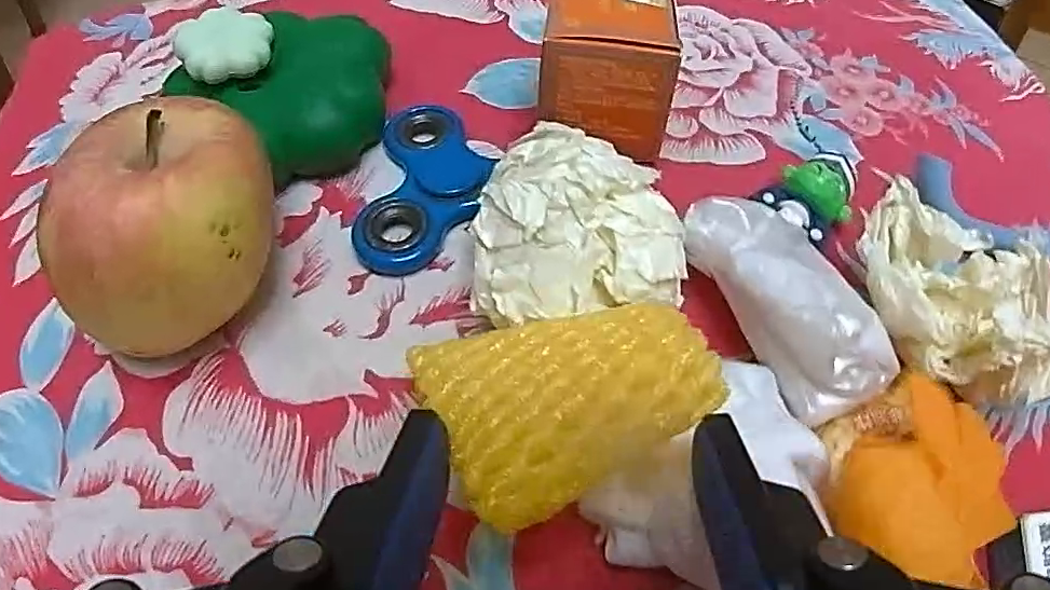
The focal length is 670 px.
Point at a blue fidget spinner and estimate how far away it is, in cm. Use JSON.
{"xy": [400, 229], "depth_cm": 20.6}
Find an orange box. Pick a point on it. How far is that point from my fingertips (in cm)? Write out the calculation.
Where the fingertips would meet: pixel (574, 432), depth: about 13.1 cm
Orange box: pixel (611, 49), depth: about 19.8 cm
Forward = object depth - fingertip depth = 19.8 - 13.1 = 6.7 cm
Right of the fingertips: about 1.1 cm
Down from the fingertips: about -10.0 cm
Straight-line distance = sqrt(forward^2 + right^2 + down^2) = sqrt(6.7^2 + 1.1^2 + (-10.0)^2) = 12.1 cm
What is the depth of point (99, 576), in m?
0.130
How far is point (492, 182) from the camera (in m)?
0.164
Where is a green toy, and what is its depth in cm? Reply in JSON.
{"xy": [316, 101], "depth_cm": 21.0}
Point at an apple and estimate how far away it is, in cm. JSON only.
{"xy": [154, 214], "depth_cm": 13.5}
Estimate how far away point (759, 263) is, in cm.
17.2
